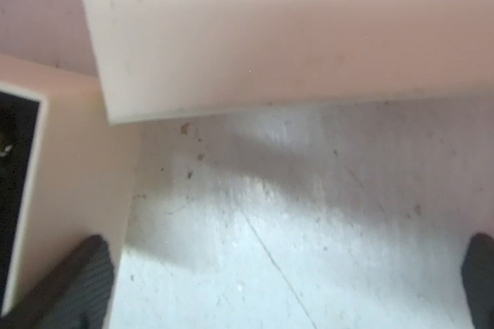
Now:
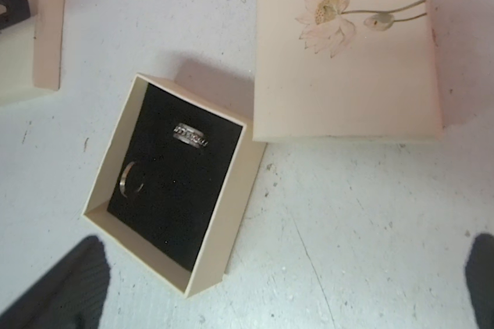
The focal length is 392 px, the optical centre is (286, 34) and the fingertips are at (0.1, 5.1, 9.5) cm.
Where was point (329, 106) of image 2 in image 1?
[259, 35]
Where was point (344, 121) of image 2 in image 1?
[303, 67]
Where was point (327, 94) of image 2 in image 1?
out of view
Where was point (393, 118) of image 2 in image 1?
[442, 38]
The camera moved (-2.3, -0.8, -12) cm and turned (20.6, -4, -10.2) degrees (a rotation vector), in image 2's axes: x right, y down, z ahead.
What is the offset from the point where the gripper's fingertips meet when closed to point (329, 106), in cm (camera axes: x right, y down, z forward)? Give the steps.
Match in image 1: (259, 35)
Lens distortion: small
Corrected for the turn = (259, 35) rotated by (-20.6, 4, 10.2) degrees = (273, 179)
Disparity in y = 179 - 106 = 73 px
Pixels from centre = 179 - 34 = 145 px
Depth = (focal length × move down - pixels from centre × move ahead) / disparity = (392 × (-0.8) - 145 × (-12)) / 73 = (-313.6 - (-1740)) / 73 = 1426.4 / 73 = 19.5 cm
Right of the camera ≈ 2.1 cm
Down from the camera ≈ 3.3 cm
From the fingertips = (right, down, depth) - fingertips = (2.1, 3.3, 19.5) - (0.1, 5.1, 9.5) = (2.0, -1.8, 10.0) cm
Between the fingers? no
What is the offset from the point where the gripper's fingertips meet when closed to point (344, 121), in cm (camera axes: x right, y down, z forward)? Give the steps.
Match in image 1: (303, 67)
Lens distortion: small
Corrected for the turn = (303, 67) rotated by (-20.6, 4, 10.2) degrees = (314, 226)
Disparity in y = 226 - 121 = 105 px
Pixels from centre = 226 - 34 = 192 px
Depth = (focal length × move down - pixels from centre × move ahead) / disparity = (392 × (-0.8) - 192 × (-12)) / 105 = (-313.6 - (-2304)) / 105 = 1990.4 / 105 = 19.0 cm
Right of the camera ≈ 2.8 cm
Down from the camera ≈ 3.9 cm
From the fingertips = (right, down, depth) - fingertips = (2.8, 3.9, 19.0) - (0.1, 5.1, 9.5) = (2.7, -1.2, 9.5) cm
Between the fingers? no
